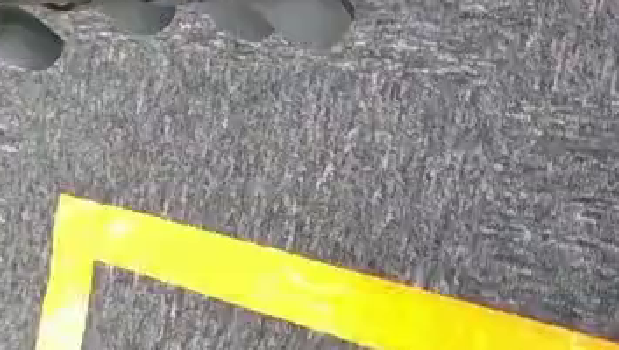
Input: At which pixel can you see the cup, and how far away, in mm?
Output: I don't see the cup anywhere in the frame.
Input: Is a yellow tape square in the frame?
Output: yes
